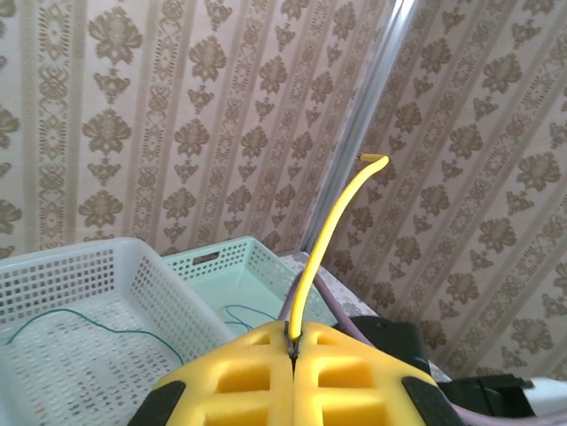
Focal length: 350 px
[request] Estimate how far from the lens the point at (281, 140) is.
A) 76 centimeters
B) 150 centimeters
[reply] A
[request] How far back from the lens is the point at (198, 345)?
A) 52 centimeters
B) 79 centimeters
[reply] A
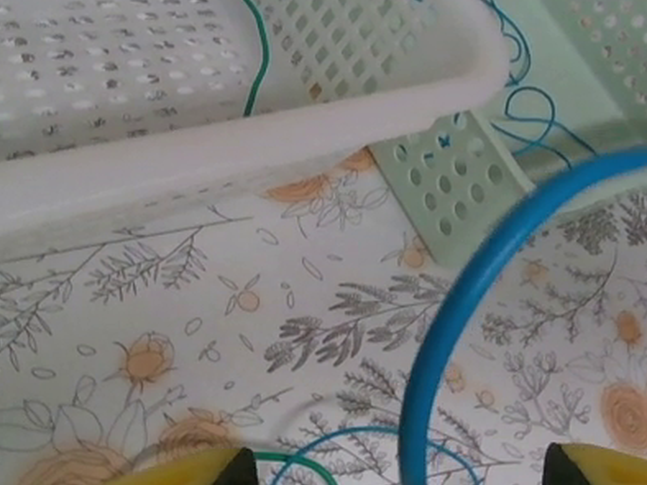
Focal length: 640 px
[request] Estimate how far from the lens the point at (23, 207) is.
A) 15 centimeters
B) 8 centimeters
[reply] A
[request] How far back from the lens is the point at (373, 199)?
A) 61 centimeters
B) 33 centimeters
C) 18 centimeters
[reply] B
